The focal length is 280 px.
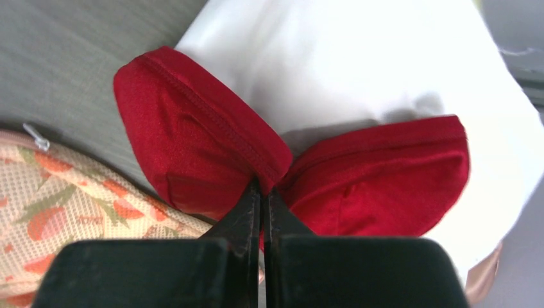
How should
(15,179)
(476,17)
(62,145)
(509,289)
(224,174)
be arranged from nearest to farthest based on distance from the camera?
(224,174) < (476,17) < (15,179) < (62,145) < (509,289)

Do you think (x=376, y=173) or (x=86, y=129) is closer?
(x=376, y=173)

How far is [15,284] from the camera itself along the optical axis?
218 millimetres

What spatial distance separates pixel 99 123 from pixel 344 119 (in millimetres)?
187

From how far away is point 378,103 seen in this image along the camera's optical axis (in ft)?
0.546

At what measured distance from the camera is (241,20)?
0.144 m

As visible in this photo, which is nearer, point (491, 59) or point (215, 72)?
point (215, 72)

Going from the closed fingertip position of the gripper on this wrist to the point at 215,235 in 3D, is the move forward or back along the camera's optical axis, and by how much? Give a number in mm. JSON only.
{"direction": "back", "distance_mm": 69}

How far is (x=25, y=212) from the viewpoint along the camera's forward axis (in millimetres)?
199

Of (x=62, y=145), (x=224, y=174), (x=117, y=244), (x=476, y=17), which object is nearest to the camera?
(x=117, y=244)

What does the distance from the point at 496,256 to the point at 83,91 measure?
37.0 cm

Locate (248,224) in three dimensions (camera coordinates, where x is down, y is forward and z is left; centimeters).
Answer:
(2.2, 9.1, 0.7)

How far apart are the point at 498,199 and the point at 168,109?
0.245 meters

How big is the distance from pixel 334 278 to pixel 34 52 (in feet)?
0.801

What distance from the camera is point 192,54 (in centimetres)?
14.7

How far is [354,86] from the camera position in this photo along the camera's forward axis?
16.1 cm

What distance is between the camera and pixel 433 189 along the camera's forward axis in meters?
0.174

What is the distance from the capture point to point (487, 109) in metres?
0.190

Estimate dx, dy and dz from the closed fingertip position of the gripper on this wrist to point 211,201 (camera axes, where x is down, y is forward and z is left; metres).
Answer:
(0.007, 0.009, 0.030)

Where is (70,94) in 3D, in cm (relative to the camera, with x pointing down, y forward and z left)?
(-4.7, 20.4, 14.7)

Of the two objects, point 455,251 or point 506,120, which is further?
point 455,251

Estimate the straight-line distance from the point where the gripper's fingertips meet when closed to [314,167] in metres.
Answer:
0.036

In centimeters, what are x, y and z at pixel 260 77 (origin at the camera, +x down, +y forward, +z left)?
(-4.4, 15.4, 0.4)

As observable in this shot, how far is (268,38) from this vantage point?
0.148 meters

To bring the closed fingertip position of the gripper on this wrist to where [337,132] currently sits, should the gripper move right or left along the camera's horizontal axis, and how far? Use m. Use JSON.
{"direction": "right", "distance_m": 0.045}

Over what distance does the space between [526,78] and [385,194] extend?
26.2cm

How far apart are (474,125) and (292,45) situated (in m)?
0.142
